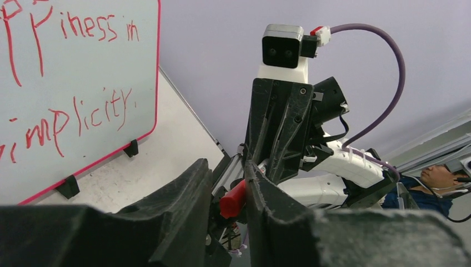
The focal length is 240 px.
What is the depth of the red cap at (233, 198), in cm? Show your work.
Physical span ≈ 1.1 cm
Endpoints: (228, 192), (242, 208)
Span in pixels = sqrt((242 - 228)^2 + (208 - 192)^2) = 21 px
Distance = focal length * physical span / span in pixels = 240 * 1.1 / 21 = 12.6 cm
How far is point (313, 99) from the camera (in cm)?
27.0
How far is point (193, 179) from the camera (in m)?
0.105
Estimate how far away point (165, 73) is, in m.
0.833
